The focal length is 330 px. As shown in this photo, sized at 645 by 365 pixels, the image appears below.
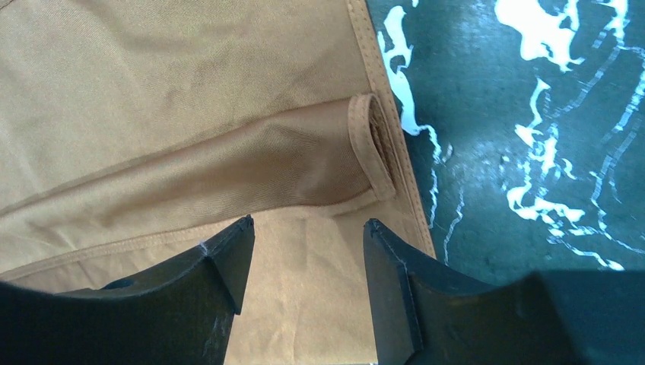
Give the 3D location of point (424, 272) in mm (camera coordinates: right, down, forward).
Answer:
(25, 21, 81)

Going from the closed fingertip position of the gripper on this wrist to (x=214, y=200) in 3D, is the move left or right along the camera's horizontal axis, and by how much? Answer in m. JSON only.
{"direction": "left", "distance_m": 0.054}

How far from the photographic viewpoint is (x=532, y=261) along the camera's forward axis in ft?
0.512

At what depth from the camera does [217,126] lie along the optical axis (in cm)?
17.0

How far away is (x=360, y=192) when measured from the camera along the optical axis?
0.539 ft

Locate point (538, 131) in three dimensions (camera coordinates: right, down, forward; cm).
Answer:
(8.8, -2.2, 13.4)

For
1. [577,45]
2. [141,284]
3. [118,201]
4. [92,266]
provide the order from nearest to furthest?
[141,284], [577,45], [118,201], [92,266]

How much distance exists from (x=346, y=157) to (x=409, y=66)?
1.93 inches

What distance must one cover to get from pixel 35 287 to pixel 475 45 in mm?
359

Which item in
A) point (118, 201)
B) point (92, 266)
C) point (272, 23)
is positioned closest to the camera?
point (272, 23)

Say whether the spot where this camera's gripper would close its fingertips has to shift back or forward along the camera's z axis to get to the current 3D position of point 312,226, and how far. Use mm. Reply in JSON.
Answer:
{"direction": "forward", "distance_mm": 30}

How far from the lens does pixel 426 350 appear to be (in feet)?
0.207

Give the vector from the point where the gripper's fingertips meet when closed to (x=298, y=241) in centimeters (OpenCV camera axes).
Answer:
(-0.6, 1.4, 3.6)

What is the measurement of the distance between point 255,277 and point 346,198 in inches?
3.25

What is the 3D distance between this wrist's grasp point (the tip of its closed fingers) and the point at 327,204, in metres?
0.026

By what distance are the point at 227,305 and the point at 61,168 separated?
0.180 metres

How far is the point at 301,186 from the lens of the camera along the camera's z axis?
0.562ft

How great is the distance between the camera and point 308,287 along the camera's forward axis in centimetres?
19.6

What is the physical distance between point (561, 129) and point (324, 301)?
0.484 ft

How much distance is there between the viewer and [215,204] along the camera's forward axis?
19.0 centimetres

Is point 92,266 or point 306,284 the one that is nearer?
point 306,284

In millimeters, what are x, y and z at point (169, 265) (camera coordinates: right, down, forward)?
(-42, 22, 90)

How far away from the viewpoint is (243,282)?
0.126 m

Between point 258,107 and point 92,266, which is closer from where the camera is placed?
point 258,107

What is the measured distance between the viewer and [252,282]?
206 mm

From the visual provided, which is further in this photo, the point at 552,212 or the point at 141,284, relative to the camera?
the point at 552,212

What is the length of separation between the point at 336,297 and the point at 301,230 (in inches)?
1.85
